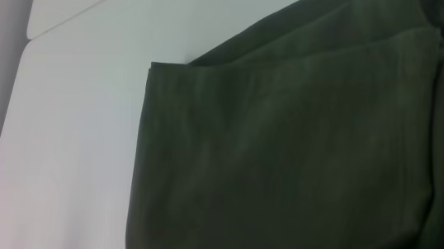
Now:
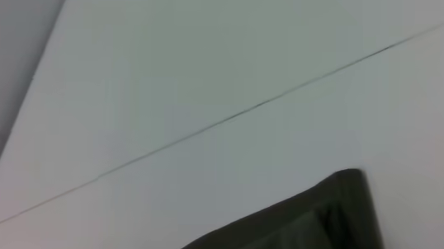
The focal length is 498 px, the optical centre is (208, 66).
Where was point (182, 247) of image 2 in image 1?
[241, 31]
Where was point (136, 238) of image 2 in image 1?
[191, 28]
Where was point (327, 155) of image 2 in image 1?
out of view
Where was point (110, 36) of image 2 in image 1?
out of view
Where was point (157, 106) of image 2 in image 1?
out of view
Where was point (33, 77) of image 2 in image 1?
out of view
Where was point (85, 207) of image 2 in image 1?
[134, 6]
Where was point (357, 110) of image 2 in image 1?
out of view
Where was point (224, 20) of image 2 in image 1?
out of view
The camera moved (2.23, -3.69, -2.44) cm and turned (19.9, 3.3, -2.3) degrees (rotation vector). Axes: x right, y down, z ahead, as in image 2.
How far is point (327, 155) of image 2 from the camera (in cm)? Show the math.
In image 1: out of view, so can't triangulate
Depth ≈ 33.9 cm
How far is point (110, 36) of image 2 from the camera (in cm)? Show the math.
In image 1: out of view, so can't triangulate
Depth ≈ 79.2 cm
